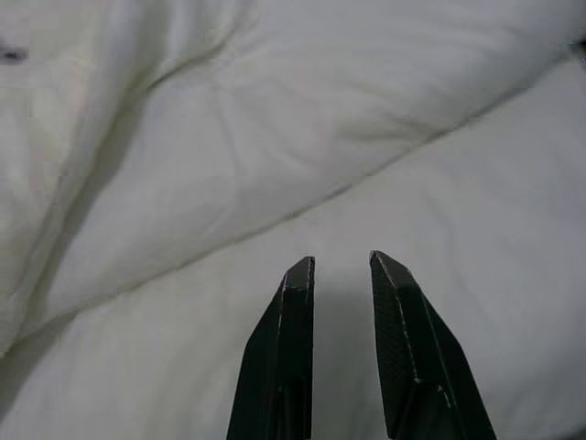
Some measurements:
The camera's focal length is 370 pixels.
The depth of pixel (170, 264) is 9.3 in.
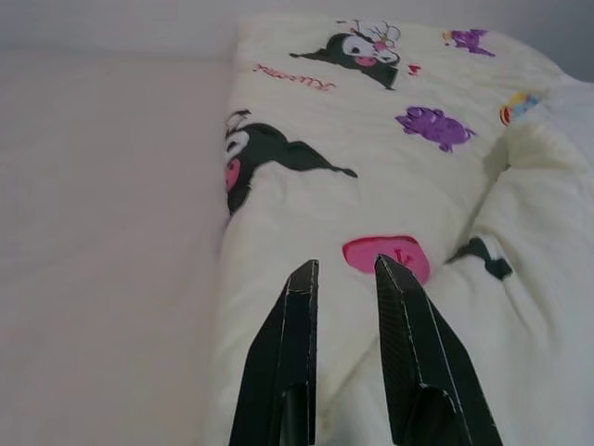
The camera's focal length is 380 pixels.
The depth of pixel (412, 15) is 32.3 in.
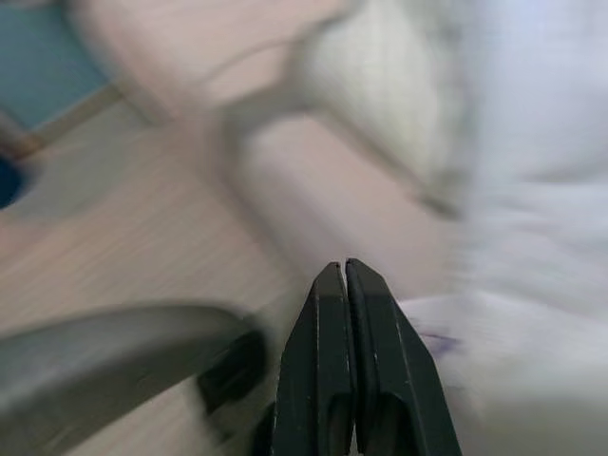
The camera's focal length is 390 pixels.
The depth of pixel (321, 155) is 12.0 in.
